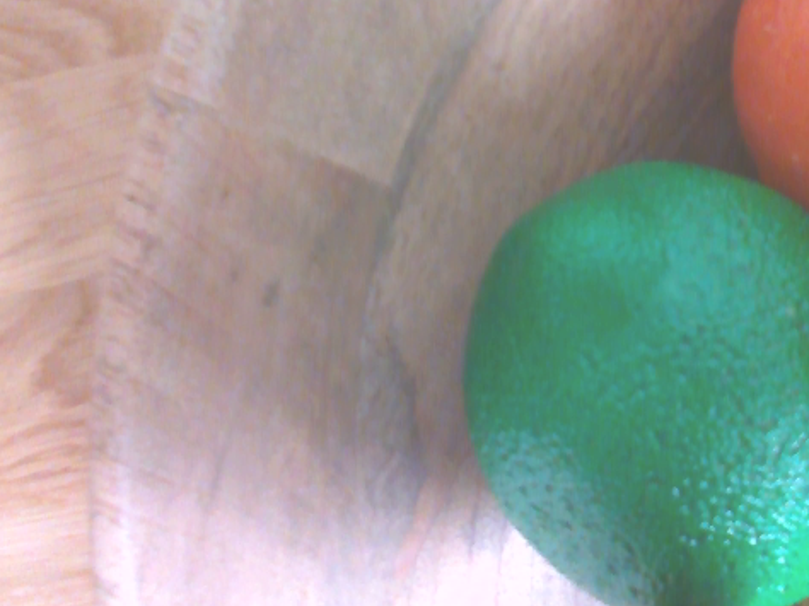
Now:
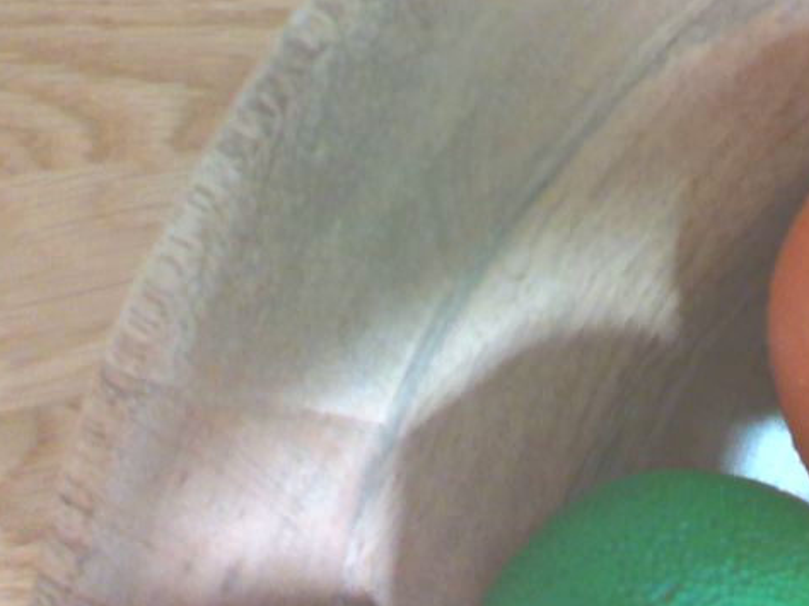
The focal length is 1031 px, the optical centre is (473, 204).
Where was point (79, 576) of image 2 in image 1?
[145, 261]
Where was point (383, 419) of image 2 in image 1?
[389, 182]
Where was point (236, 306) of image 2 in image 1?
[258, 46]
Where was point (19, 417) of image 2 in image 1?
[65, 291]
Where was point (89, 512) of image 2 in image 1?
[150, 208]
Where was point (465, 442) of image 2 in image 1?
[462, 214]
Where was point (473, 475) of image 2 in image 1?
[471, 244]
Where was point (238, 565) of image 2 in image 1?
[275, 285]
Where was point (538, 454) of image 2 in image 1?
hidden
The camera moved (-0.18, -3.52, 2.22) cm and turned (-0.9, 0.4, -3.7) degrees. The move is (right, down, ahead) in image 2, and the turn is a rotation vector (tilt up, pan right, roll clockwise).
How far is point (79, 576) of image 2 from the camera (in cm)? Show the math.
Same point in image 1: (145, 261)
Lens distortion: small
Without the rotation = (145, 261) rotated by (0.9, -0.4, 3.7) degrees = (135, 223)
Disparity in y = 223 - 576 = -353 px
Pixels from centre = 223 - 204 = 19 px
Depth = (focal length * move down - pixels from centre * move ahead) / disparity = (1031 * (-3.52) - 19 * 2.22) / (-353) = (-3629.12 - 42.18) / (-353) = -3671.3 / (-353) = 10.4 cm
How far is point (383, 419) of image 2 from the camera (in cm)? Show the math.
Same point in image 1: (389, 182)
Lens distortion: small
Without the rotation = (389, 182) rotated by (0.9, -0.4, 3.7) degrees = (384, 160)
Disparity in y = 160 - 419 = -259 px
Pixels from centre = 160 - 204 = -44 px
Depth = (focal length * move down - pixels from centre * move ahead) / disparity = (1031 * (-3.52) - (-44) * 2.22) / (-259) = (-3629.12 - (-97.68)) / (-259) = -3531.44 / (-259) = 13.6 cm
